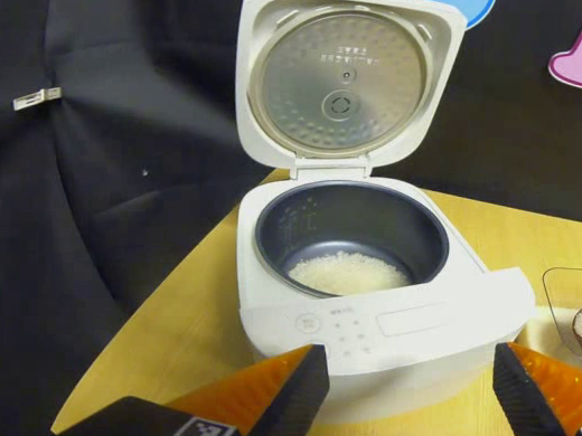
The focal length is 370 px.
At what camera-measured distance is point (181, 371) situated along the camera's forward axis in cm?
36.7

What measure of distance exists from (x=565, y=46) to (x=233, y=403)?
0.586 metres

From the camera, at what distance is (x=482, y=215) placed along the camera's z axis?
633mm

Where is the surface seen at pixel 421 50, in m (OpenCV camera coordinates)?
(0.132, -0.210, 0.336)

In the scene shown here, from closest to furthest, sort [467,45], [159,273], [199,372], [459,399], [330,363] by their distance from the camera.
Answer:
[330,363]
[459,399]
[199,372]
[467,45]
[159,273]

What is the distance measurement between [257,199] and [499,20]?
430mm

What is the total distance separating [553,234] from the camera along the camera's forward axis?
0.574m

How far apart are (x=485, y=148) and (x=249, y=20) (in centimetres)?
46.9

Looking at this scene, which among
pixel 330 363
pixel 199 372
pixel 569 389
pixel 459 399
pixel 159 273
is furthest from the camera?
pixel 159 273

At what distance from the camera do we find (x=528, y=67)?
15.75 inches

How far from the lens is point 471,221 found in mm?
617

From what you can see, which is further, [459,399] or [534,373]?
[459,399]

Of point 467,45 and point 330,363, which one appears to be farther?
point 467,45

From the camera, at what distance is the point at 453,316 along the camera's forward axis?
21.8 centimetres

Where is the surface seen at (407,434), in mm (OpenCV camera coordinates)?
(94, 254, 292)

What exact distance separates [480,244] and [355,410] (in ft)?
1.418

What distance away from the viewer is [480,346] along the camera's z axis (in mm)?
203

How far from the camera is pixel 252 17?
0.967ft

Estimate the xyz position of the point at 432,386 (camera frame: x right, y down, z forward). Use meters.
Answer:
(0.104, 0.163, 0.253)

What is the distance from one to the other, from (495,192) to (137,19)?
0.816 metres

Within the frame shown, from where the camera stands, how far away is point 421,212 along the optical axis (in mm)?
401

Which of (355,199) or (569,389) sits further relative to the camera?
(355,199)

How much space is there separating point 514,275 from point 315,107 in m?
0.292
